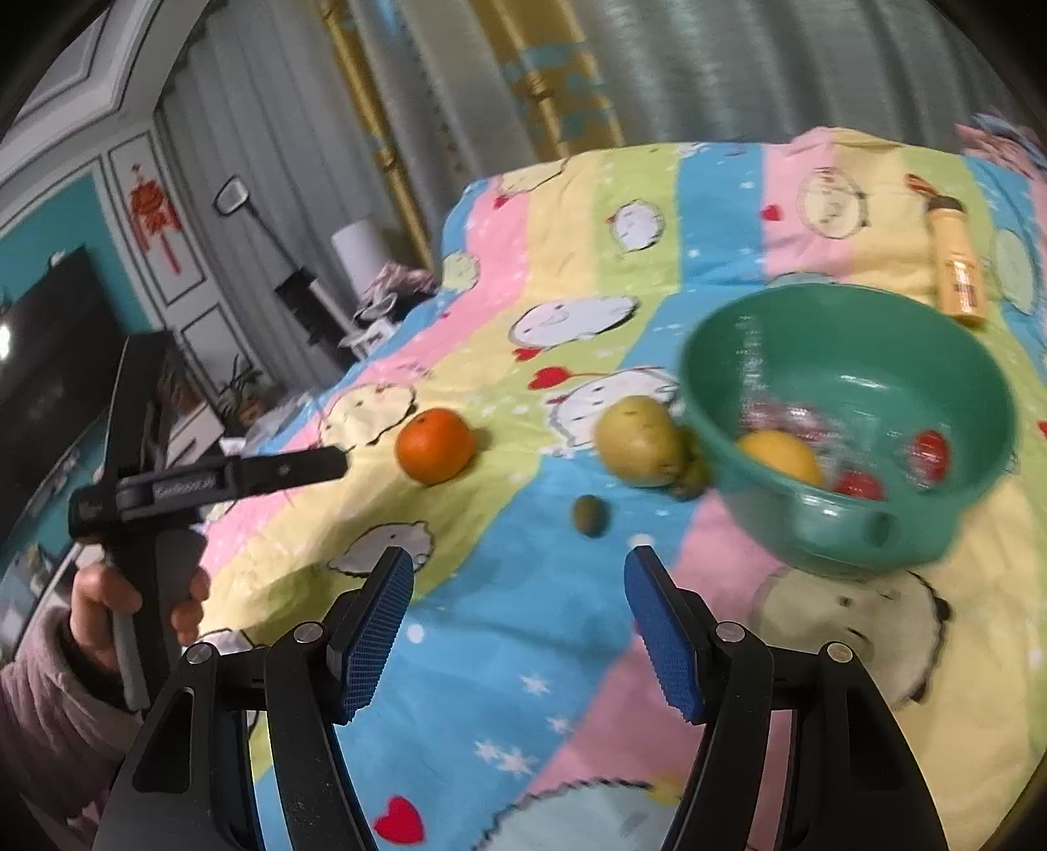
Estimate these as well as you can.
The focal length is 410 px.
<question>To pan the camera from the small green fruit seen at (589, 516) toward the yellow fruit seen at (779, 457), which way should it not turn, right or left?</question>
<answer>Left</answer>
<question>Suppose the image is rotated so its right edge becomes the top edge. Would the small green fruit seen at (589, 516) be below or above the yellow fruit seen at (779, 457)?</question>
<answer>Below</answer>
